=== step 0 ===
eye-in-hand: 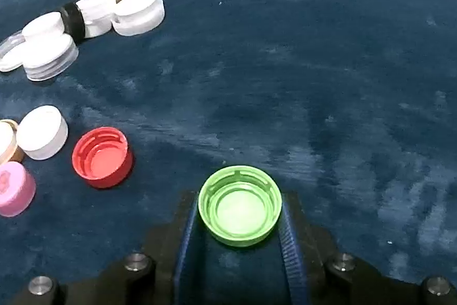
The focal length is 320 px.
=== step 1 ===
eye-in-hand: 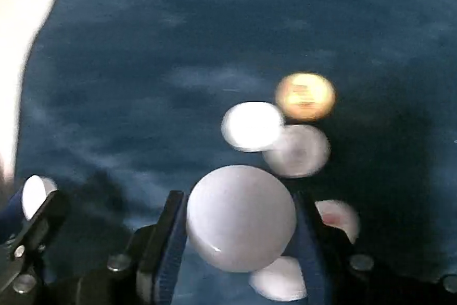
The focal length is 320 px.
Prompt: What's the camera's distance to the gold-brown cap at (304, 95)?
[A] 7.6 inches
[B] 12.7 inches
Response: [A] 7.6 inches

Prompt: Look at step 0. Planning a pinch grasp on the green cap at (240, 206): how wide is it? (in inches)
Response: 1.2 inches.

